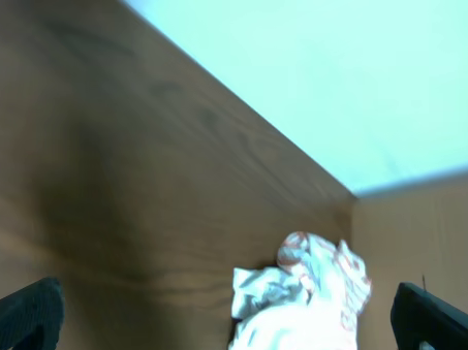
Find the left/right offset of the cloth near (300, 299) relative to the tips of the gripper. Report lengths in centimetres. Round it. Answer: 10 centimeters to the right, roughly.
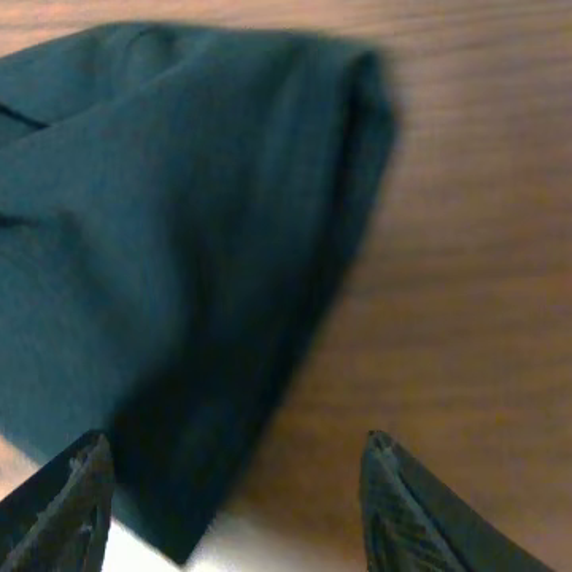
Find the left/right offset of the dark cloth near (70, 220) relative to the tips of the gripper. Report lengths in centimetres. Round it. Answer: 4 centimeters to the left, roughly.
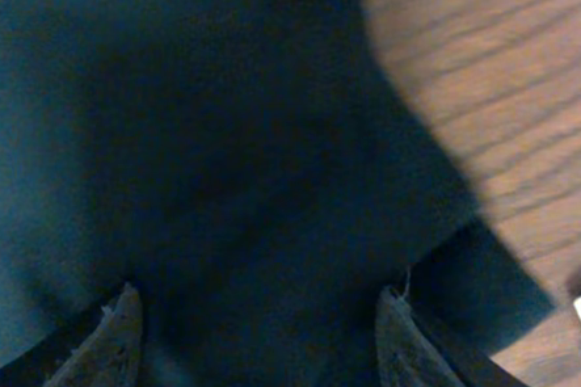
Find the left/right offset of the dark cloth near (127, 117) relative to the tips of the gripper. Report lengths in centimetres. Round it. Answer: 3 centimeters to the left, roughly.
